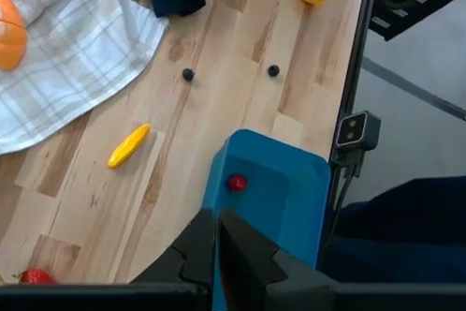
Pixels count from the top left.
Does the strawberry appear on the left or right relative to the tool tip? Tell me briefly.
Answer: Left.
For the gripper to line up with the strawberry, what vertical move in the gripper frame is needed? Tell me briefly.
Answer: You need 145 mm down.
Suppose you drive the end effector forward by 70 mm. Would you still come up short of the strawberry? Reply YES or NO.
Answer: YES
